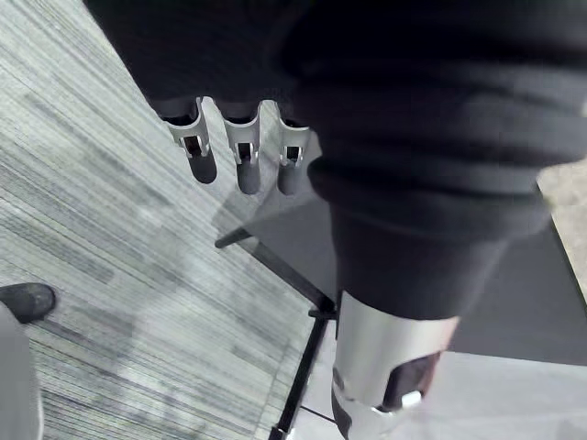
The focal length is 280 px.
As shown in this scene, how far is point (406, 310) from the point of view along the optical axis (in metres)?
0.066

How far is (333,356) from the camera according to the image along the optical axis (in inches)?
28.83

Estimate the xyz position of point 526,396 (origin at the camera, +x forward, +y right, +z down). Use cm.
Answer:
(43.5, 36.1, 26.9)

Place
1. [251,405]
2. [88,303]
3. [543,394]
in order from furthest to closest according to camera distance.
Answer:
[251,405]
[88,303]
[543,394]

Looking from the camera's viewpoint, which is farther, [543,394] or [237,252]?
[237,252]

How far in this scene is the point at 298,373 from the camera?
75.6 cm

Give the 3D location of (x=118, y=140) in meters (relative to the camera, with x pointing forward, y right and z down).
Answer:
(0.611, -0.400, -0.191)

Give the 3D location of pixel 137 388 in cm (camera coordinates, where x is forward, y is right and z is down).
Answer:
(54.8, -32.4, 31.9)

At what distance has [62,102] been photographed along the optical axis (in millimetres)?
562

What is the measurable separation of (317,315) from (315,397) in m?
0.200

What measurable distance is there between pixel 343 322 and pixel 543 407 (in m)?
0.551

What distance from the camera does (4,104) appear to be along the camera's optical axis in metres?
0.503

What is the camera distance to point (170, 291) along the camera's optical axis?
0.615 m

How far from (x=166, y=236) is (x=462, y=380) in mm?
668

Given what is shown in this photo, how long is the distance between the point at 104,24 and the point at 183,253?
64.5cm

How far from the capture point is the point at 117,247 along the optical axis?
0.569 metres

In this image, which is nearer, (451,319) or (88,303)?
(451,319)

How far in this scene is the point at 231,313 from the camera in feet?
2.255

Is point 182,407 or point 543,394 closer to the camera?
point 543,394

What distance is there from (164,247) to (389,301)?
649mm

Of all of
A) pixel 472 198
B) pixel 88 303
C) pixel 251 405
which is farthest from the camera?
pixel 251 405

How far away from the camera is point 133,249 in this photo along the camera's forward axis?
587mm

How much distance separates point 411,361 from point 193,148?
13.7 cm
